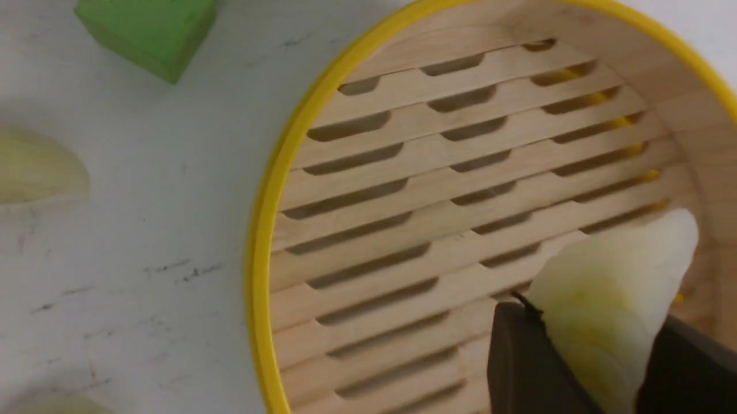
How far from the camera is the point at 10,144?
0.200 meters

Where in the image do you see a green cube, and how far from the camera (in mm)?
(150, 28), 190 mm

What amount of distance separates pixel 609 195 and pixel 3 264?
256 mm

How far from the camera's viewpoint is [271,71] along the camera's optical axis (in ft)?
0.779

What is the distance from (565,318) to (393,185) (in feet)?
0.375

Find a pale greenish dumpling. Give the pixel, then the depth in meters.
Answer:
(611,287), 0.101 meters

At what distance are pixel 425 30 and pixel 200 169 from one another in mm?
112

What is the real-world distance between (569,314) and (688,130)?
0.183m

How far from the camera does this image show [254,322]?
16.3cm

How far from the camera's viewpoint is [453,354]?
0.207 metres

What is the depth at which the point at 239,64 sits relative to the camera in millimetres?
235

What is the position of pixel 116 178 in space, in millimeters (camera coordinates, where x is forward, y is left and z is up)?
(218, 106, 15)

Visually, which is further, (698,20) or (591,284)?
(698,20)

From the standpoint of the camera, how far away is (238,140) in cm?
23.1

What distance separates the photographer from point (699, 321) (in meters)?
0.239

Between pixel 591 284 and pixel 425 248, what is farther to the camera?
pixel 425 248

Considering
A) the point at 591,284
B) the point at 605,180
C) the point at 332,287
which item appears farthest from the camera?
the point at 605,180

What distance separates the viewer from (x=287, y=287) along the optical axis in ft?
0.636

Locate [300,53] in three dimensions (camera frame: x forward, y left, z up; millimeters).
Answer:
(241, 33, 74)
